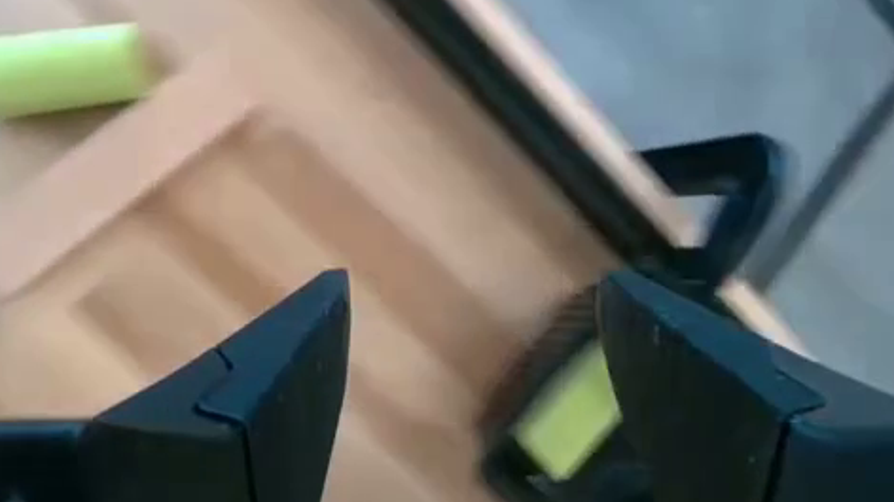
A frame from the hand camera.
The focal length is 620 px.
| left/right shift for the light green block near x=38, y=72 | 5.9 inches to the left |
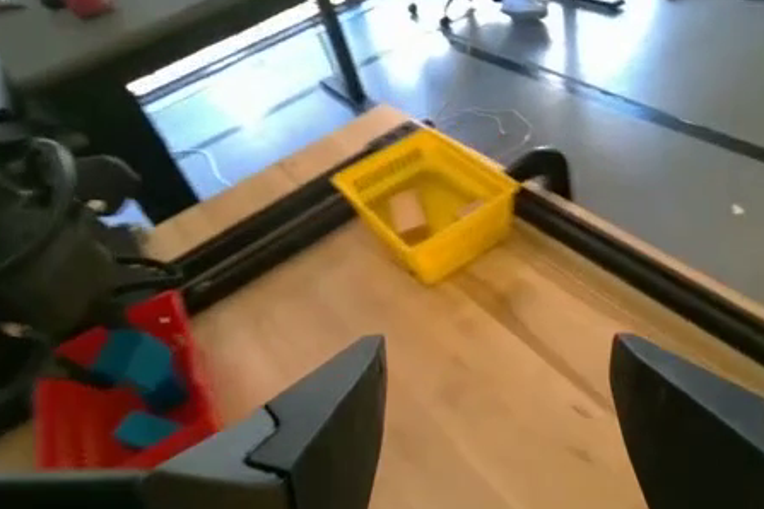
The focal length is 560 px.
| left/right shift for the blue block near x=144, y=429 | 9.6 inches to the left |
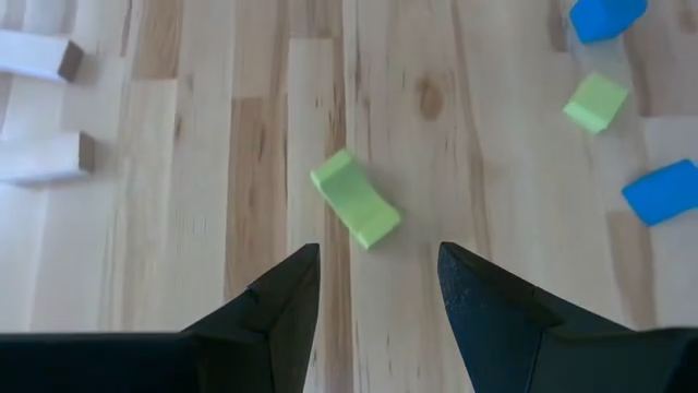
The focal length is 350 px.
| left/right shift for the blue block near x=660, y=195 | 7.7 inches to the right |
